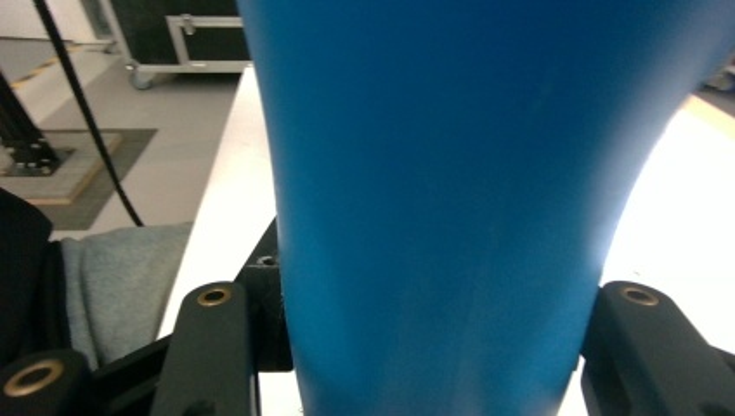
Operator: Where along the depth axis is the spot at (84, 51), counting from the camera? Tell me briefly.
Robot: Roughly 2282 mm.
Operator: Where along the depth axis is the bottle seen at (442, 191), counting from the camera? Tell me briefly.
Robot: Roughly 45 mm.
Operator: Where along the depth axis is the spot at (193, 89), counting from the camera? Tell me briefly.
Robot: Roughly 1902 mm.
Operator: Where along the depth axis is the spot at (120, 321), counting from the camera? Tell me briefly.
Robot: Roughly 309 mm.
